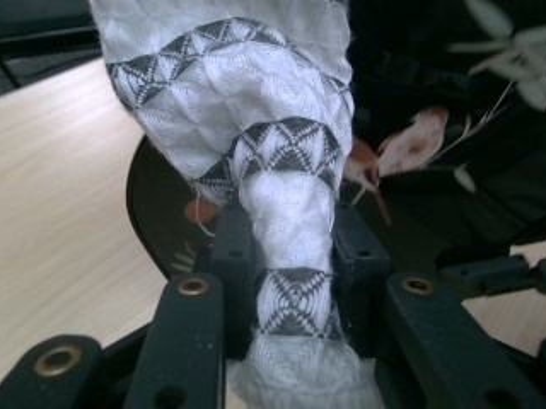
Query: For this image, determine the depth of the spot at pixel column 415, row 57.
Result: 12.9 cm
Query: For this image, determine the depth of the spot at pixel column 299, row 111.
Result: 8.0 cm
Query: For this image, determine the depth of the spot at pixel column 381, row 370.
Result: 7.7 cm
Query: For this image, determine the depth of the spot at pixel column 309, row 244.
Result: 7.6 cm
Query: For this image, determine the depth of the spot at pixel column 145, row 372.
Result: 5.0 cm
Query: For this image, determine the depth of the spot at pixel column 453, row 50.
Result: 12.5 cm
